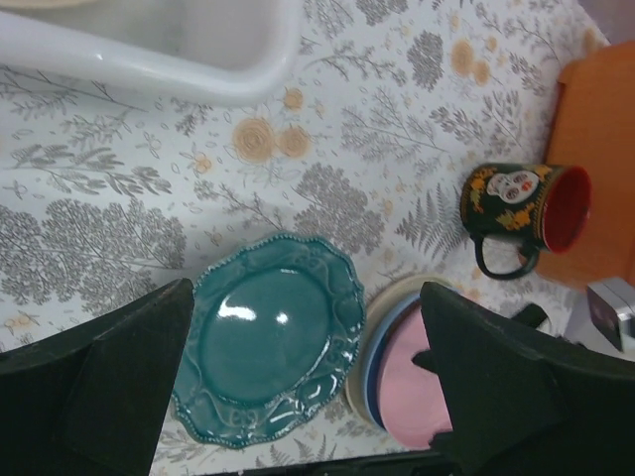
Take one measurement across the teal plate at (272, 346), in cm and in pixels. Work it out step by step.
True span ≈ 19.8 cm
Edge pixels: (250, 445), (294, 235)
Span in the image = √((294 - 250)² + (445 - 235)²) = 215 px
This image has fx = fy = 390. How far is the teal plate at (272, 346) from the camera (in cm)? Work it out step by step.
Distance = focal length · true span / span in the image = 390 · 19.8 / 215 = 35.9 cm
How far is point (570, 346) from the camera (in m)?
0.083
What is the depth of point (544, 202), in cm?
41.9
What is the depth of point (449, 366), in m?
0.120
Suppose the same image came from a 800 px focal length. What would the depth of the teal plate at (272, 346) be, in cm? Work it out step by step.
Distance = focal length · true span / span in the image = 800 · 19.8 / 215 = 73.7 cm
